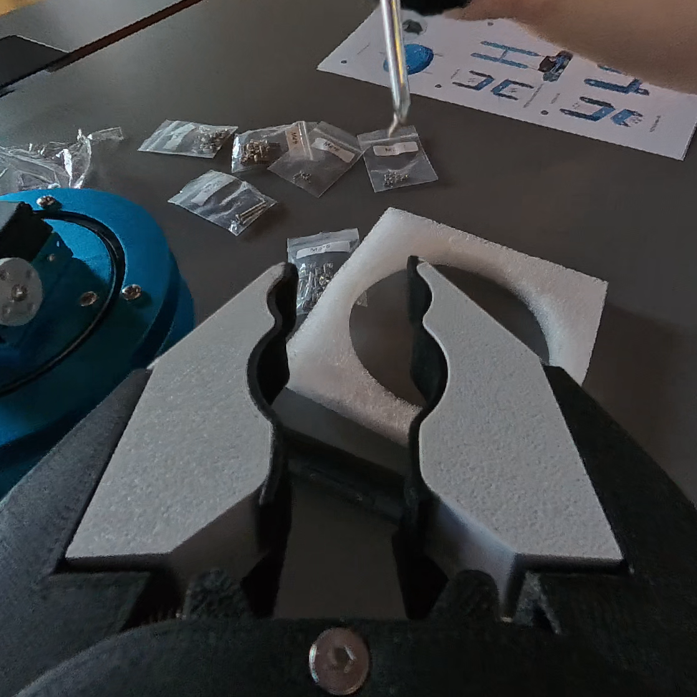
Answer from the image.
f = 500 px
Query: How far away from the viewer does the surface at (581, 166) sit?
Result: Around 31.0 centimetres.
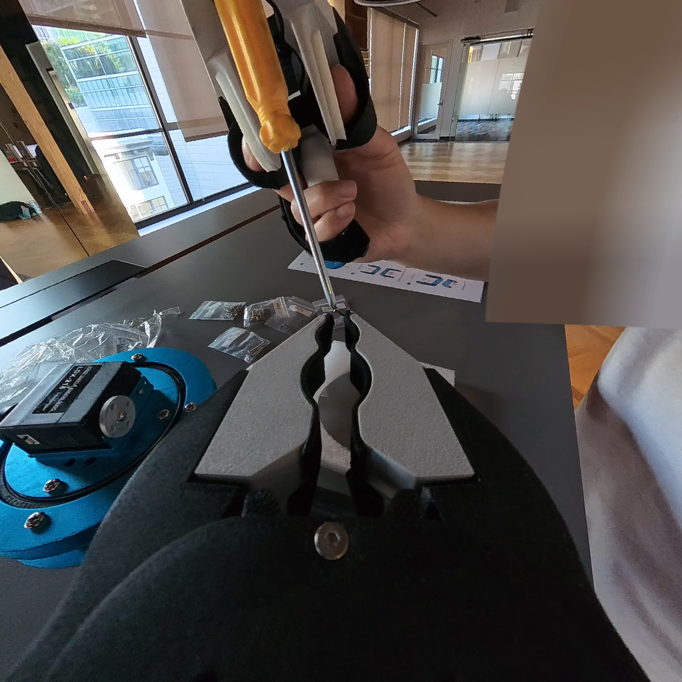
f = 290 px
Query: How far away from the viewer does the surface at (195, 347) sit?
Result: Around 31.8 centimetres.
